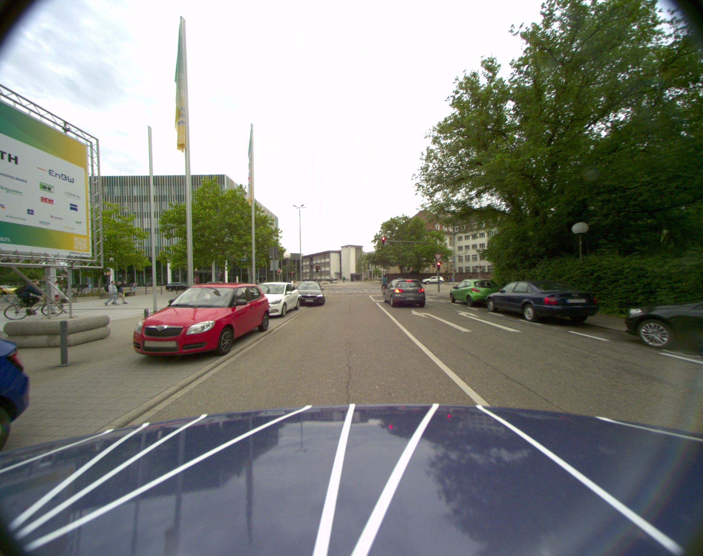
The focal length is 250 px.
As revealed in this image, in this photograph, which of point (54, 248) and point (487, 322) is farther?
point (487, 322)

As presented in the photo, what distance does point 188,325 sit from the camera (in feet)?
15.5

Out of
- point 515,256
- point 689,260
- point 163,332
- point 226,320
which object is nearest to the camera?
point 163,332

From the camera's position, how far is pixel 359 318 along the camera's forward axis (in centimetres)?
1038

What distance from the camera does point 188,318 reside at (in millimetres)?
4997

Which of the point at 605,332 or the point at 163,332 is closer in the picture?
the point at 163,332

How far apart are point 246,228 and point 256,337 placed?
19.3m

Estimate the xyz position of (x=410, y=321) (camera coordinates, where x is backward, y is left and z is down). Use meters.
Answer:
(-9.28, -2.15, 1.53)

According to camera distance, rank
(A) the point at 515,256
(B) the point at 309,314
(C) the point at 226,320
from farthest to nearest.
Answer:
(A) the point at 515,256 → (B) the point at 309,314 → (C) the point at 226,320

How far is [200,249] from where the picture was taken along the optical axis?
24.0 metres

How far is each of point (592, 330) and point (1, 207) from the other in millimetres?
15032

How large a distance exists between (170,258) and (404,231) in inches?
1813

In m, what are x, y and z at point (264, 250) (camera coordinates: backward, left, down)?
(-25.46, 9.07, -3.15)

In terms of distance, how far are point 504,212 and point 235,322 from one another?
59.1 ft

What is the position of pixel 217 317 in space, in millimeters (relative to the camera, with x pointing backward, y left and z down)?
(-5516, 3024, 814)

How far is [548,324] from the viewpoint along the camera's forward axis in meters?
8.85

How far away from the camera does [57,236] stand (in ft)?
19.2

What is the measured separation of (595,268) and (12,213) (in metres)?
17.6

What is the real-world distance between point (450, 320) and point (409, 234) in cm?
5861

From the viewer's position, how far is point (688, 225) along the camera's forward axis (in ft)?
42.2

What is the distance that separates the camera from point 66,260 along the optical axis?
19.8 feet

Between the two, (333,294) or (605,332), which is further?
(333,294)

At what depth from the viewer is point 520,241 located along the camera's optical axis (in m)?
14.5
